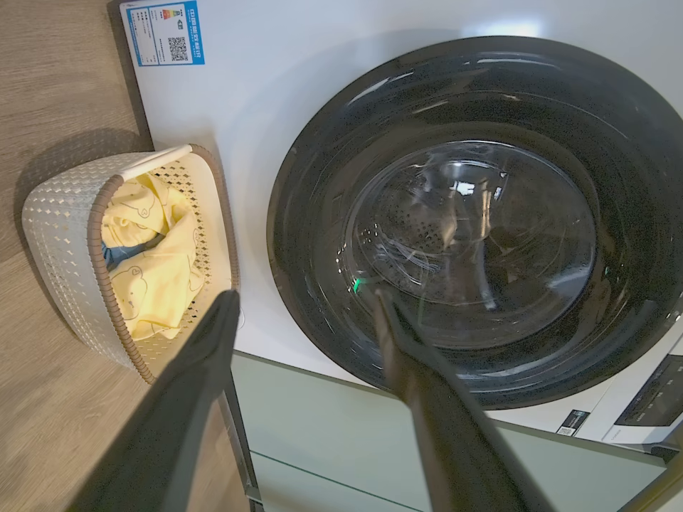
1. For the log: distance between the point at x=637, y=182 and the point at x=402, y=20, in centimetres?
approx 27.0 centimetres
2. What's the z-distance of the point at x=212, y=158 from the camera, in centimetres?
About 44.4 centimetres.
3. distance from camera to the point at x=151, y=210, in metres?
That's 0.413 metres.
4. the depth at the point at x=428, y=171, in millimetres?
Close to 416 millimetres.
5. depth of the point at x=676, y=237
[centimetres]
36.3 centimetres or so.
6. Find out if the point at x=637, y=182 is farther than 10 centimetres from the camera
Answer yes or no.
Yes.
